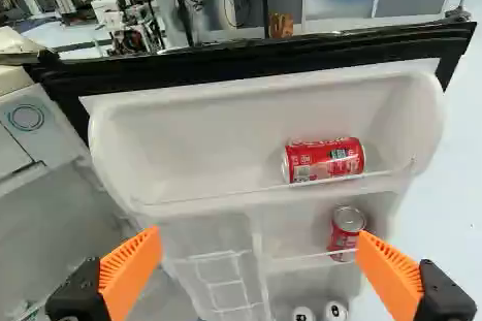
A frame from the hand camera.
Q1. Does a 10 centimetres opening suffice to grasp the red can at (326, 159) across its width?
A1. yes

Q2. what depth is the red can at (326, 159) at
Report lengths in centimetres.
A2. Its depth is about 31.0 centimetres.

